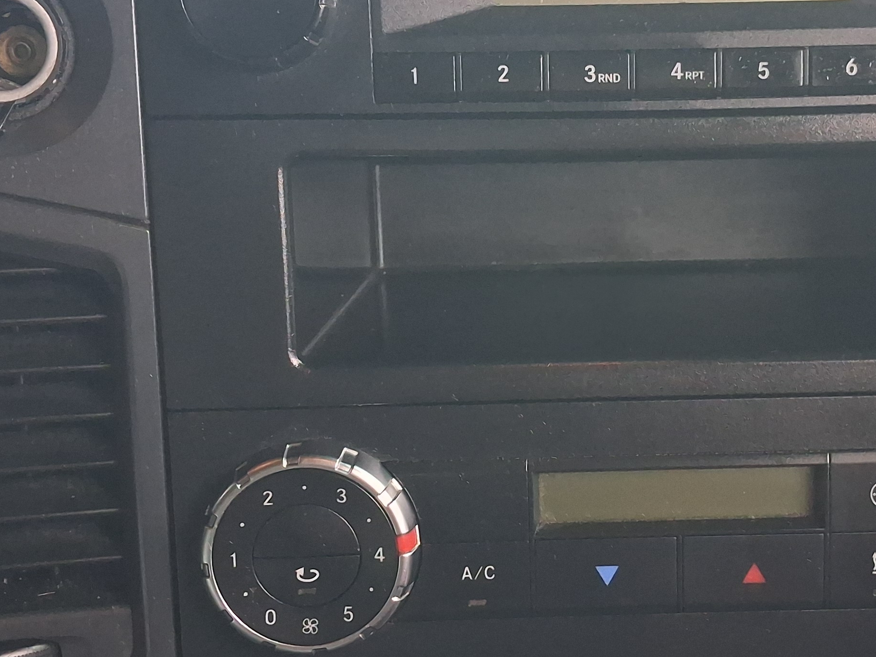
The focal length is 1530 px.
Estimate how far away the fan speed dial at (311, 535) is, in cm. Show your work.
Endpoints: (201, 548), (419, 548)
Real size ≈ 5.1 cm
Apparent size = 419 - 201 = 218 px
Depth = focal length · real size / apparent size = 1530 · 5.1 / 218 = 35.8 cm
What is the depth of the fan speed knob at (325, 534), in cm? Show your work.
Endpoints: (202, 547), (420, 547)
Real size ≈ 5.1 cm
Apparent size = 420 - 202 = 218 px
Depth = focal length · real size / apparent size = 1530 · 5.1 / 218 = 35.8 cm
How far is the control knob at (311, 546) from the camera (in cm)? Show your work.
Endpoints: (202, 547), (420, 546)
Real size ≈ 5.1 cm
Apparent size = √((420 - 202)² + (547 - 546)²) = 218 px
Depth = focal length · real size / apparent size = 1530 · 5.1 / 218 = 35.8 cm
